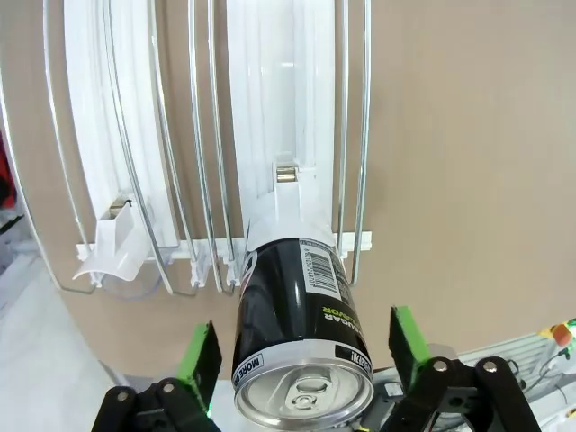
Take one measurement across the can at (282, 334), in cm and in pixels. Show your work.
Actual span ≈ 4.9 cm
Opposite edges: (236, 334), (362, 334)
Apparent span = 362 - 236 = 126 px
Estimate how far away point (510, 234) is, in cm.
26.4
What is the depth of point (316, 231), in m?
0.17
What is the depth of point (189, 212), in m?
0.23
